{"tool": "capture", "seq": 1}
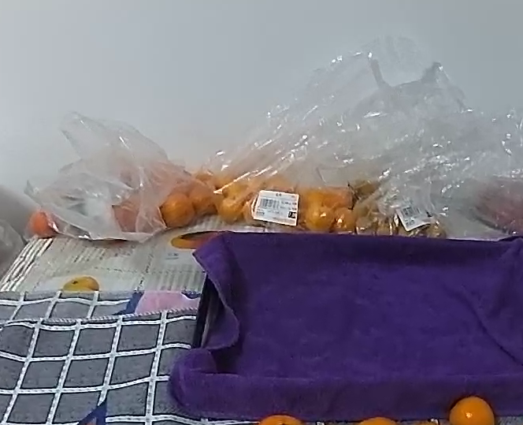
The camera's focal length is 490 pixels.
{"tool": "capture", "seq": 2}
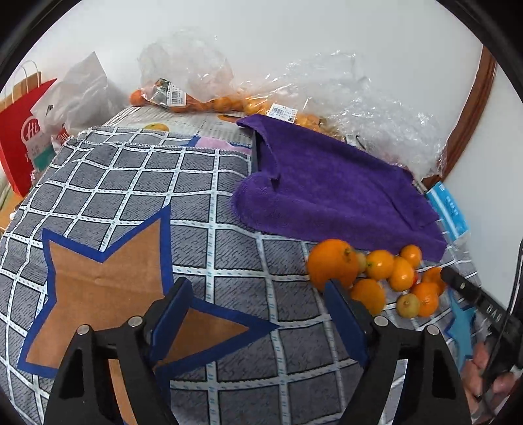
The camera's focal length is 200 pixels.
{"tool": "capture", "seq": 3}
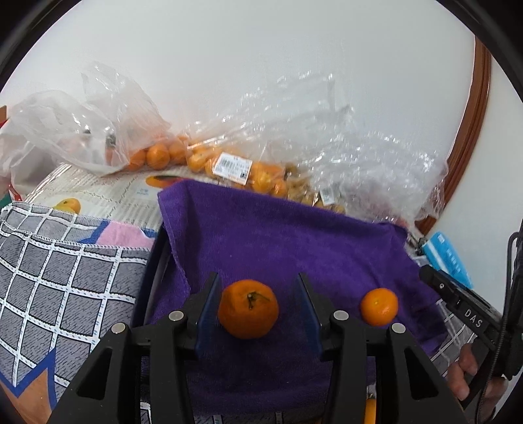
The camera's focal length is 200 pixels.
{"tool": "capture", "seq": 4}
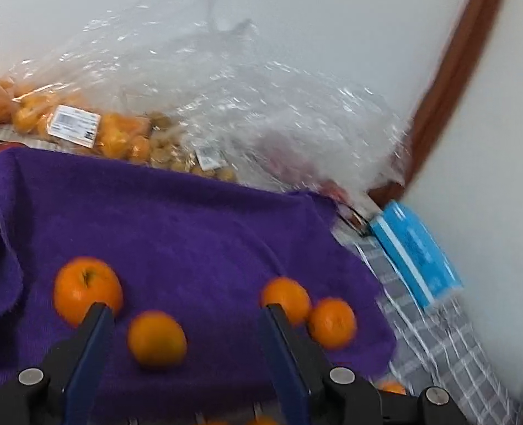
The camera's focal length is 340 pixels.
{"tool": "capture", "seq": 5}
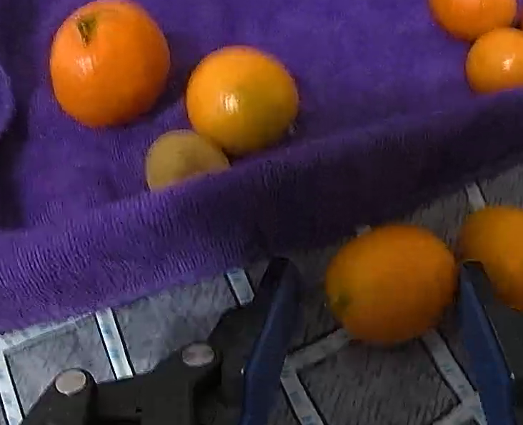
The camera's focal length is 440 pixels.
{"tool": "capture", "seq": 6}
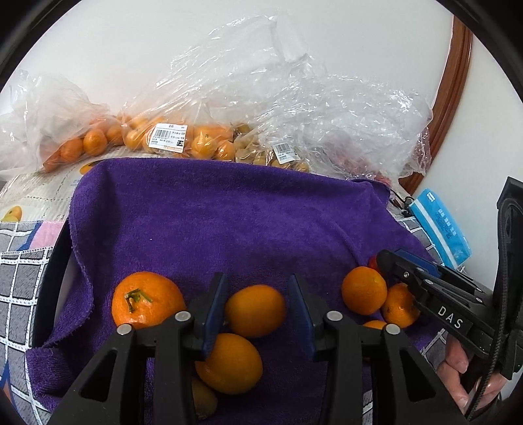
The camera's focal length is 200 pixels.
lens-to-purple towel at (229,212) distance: 187 mm.
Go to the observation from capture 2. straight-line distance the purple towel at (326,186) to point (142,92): 363 mm.
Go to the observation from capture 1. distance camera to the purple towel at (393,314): 423 mm.
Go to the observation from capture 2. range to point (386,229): 179 mm.
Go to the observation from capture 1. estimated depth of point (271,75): 608 mm.
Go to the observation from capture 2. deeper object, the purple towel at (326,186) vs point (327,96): Point (327,96).
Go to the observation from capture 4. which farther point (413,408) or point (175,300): Point (175,300).
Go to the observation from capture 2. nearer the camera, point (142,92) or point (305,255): Point (305,255).
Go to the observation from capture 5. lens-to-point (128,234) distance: 101 mm.
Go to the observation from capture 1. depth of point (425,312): 424 mm.
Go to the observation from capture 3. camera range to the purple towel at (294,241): 239 mm.
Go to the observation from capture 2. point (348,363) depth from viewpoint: 110 mm.
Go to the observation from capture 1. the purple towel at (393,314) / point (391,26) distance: 368 mm.
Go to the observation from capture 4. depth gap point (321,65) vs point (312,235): 145 mm.
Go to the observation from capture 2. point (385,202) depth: 286 mm.
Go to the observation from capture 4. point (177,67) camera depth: 371 mm.
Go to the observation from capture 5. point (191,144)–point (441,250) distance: 74 mm.
